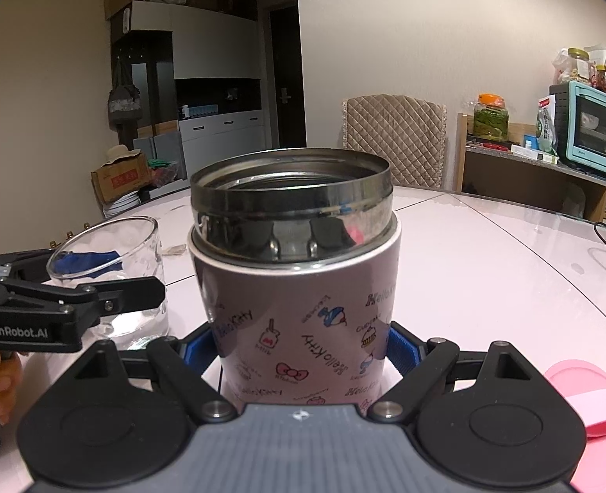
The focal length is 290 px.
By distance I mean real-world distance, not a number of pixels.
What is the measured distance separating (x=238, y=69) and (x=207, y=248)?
9.486 ft

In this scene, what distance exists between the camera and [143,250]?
148mm

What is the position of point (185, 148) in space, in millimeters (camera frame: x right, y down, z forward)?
(-922, -770, 2073)

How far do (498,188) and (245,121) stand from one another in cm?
230.3

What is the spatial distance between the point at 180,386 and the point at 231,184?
6.9 cm

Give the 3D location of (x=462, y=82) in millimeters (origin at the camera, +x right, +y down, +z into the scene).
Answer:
(659, -679, 929)

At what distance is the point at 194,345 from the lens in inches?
3.92

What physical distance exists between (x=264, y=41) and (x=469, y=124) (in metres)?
2.512

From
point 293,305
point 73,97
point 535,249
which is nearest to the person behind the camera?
point 293,305

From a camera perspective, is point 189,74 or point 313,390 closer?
point 313,390

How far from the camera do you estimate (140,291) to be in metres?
0.139

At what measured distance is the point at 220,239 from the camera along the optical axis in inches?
3.07

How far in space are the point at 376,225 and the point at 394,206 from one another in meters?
0.376

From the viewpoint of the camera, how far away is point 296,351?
0.267ft

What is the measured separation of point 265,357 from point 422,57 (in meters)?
1.310

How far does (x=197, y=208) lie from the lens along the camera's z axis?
8.1 centimetres

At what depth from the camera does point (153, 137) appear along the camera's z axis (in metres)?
2.089

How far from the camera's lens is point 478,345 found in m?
0.176

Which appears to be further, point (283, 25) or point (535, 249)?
point (283, 25)

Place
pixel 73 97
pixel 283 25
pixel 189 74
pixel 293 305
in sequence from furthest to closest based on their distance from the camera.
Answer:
1. pixel 283 25
2. pixel 189 74
3. pixel 73 97
4. pixel 293 305

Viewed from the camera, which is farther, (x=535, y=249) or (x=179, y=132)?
(x=179, y=132)

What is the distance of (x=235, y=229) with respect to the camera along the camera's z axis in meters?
0.074

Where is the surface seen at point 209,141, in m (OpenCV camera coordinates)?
(-0.788, -0.888, 2.272)
